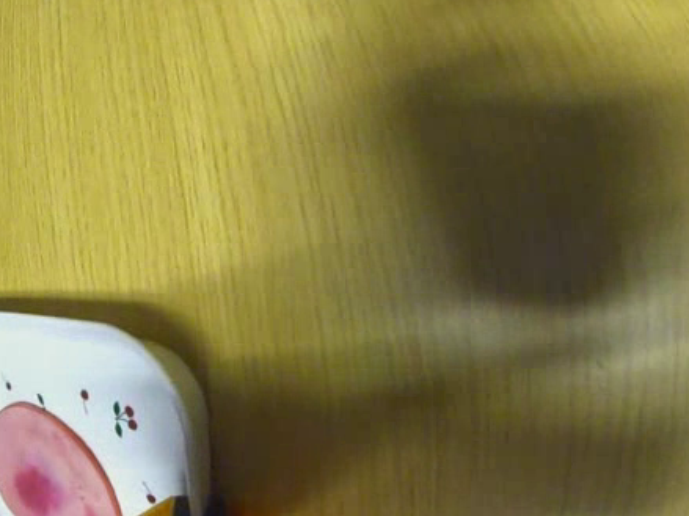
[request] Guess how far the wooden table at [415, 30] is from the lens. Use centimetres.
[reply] 12.7 centimetres
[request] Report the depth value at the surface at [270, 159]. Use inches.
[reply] 5.5 inches
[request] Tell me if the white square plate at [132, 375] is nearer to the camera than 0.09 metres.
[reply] Nope
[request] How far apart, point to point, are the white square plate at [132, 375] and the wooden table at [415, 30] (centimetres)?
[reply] 14.3 centimetres
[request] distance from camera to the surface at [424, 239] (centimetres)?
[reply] 13.0 centimetres
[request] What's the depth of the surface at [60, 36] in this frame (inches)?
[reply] 6.3 inches
